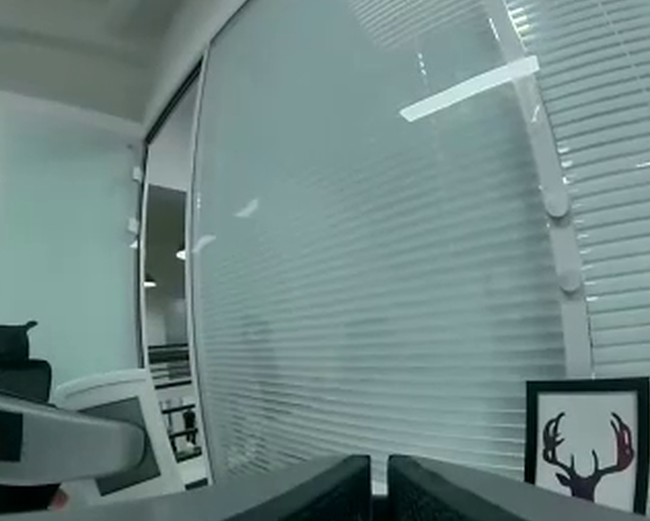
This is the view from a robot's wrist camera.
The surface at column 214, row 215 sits 102.6cm from the camera.
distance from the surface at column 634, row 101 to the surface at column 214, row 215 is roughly 106.9cm
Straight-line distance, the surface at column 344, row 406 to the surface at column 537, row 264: 43.7cm.
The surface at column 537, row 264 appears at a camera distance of 36.0cm.
